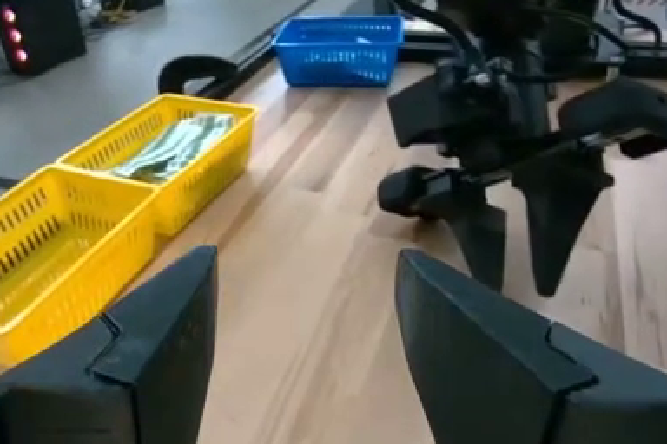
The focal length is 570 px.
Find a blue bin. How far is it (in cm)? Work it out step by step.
Position in the image: (337, 51)
Opposite edges: (277, 51), (396, 51)
Size in pixels = 396 − 277 = 119 px
True size ≈ 14.1 cm
Depth = focal length × true size ÷ size in pixels = 570 × 14.1 ÷ 119 = 67.5 cm
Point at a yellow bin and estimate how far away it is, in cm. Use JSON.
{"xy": [9, 283], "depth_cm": 41.6}
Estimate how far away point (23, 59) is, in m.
3.456
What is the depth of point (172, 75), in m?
0.693
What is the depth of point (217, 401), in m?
0.316
